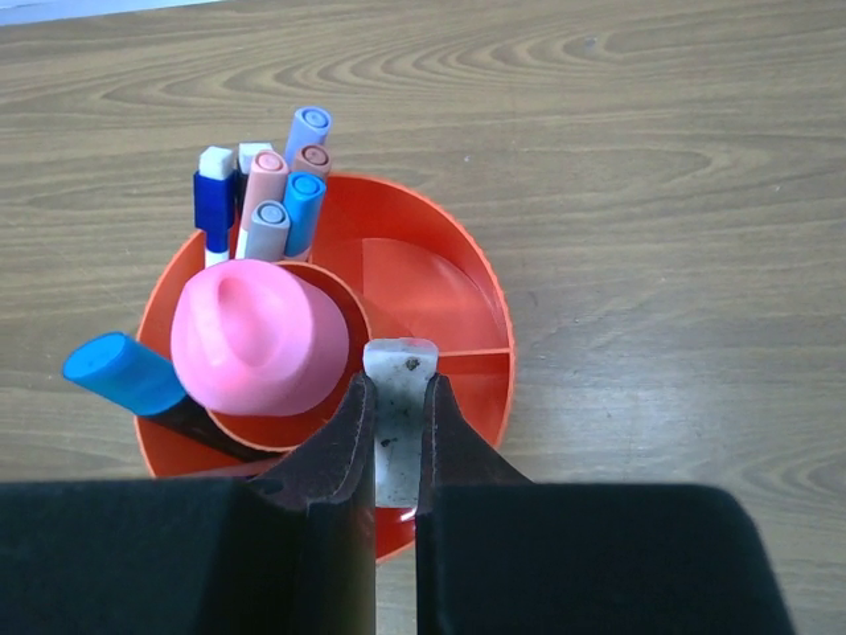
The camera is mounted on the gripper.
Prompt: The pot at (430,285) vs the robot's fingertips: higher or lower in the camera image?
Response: In the camera image, the pot at (430,285) appears higher than the robot's fingertips.

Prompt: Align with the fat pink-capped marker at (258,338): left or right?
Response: For the fat pink-capped marker at (258,338), it's left.

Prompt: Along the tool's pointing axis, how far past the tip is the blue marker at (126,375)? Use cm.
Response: The blue marker at (126,375): 1.7 centimetres.

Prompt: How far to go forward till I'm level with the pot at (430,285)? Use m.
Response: Looks like 0.097 metres.

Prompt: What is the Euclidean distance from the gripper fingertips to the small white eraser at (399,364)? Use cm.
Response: About 1.3 centimetres from the small white eraser at (399,364).

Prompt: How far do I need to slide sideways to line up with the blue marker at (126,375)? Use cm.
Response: Something like 9.5 centimetres left.

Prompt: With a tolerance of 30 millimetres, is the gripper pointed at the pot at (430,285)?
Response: no

